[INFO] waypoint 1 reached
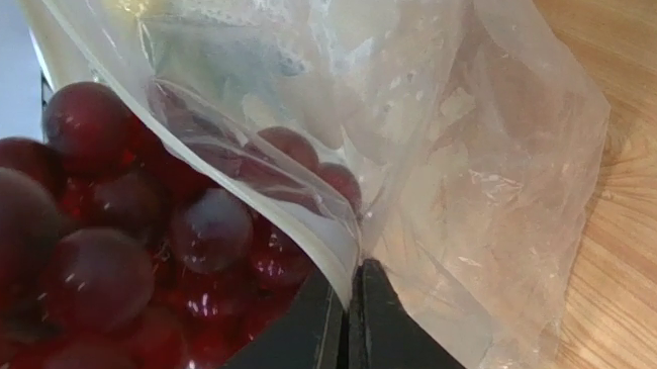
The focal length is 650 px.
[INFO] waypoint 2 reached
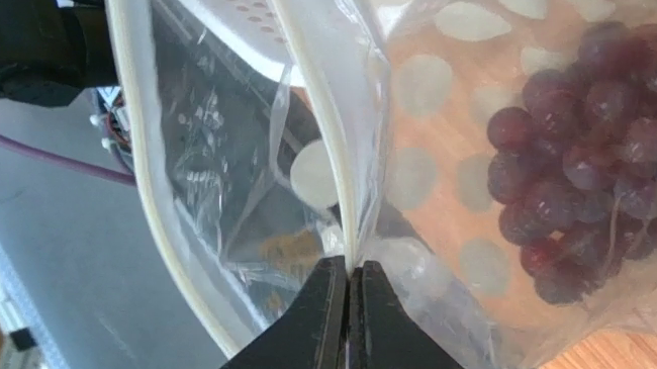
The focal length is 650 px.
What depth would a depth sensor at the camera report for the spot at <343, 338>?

9.8 cm.

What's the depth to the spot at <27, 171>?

75.3 cm.

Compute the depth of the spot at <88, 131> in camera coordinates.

63.6 cm.

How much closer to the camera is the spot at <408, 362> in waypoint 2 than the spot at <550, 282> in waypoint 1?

20.5 cm.

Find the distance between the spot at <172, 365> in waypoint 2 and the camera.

61.2 cm.

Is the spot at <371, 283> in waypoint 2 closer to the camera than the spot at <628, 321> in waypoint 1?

Yes.

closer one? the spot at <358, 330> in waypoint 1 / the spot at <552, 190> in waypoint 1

The spot at <358, 330> in waypoint 1.

